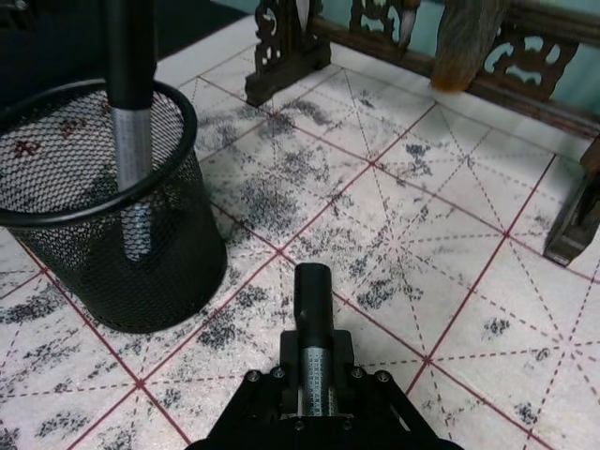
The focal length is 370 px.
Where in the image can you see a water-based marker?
(315, 323)

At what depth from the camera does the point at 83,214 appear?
11.4 centimetres

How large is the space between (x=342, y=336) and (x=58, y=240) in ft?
0.379

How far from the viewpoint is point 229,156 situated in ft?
0.912

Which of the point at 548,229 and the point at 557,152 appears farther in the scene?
the point at 557,152

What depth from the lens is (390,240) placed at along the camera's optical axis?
0.227 metres

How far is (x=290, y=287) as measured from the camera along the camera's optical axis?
0.209 metres

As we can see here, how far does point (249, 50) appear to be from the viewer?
1.230 ft

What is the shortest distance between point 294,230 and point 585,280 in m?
0.169

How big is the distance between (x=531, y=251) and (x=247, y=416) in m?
0.189

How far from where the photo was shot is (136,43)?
0.140 meters

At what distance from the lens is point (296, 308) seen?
16.8 centimetres

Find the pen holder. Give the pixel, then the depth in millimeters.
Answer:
[104, 211], 117 millimeters

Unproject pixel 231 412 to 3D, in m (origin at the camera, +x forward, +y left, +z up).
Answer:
(0.124, 0.024, -0.063)

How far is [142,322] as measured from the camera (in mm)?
185

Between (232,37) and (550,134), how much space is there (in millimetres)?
317

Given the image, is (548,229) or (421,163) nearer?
(548,229)

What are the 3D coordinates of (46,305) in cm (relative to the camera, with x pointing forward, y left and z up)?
(20.2, 14.2, -4.4)

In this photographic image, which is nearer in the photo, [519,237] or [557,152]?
[519,237]
